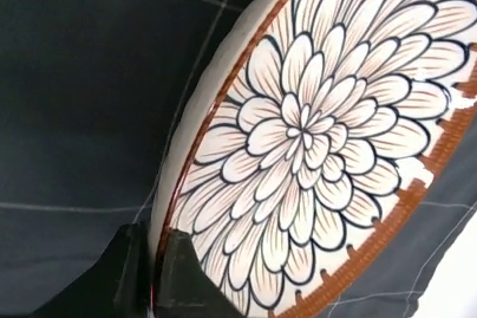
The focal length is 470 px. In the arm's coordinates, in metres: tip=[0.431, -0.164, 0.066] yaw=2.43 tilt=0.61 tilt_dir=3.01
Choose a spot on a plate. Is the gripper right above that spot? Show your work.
Plate: at (348, 101)
Going straight down, the gripper lands at: (100, 177)
Gap right in the picture ≈ 0.124 m
Gap up in the picture ≈ 0.011 m
Picture right, in the arm's axes = (cos(yaw), sin(yaw)) = (cos(2.43), sin(2.43)) = (-0.757, 0.653)
Picture up, in the arm's axes = (-sin(yaw), cos(yaw)) = (-0.653, -0.757)
Move = gap right * picture right + gap up * picture up = 0.124 * (-0.757, 0.653) + 0.011 * (-0.653, -0.757) = (-0.101, 0.073) m
Goal = tip + move = (0.431, -0.164) + (-0.101, 0.073) = (0.330, -0.091) m
Distance to move = sqrt((-0.101)^2 + 0.073^2) = 0.125 m
Lined up (within 0.02 m)? 0.125 >= 0.02, so no
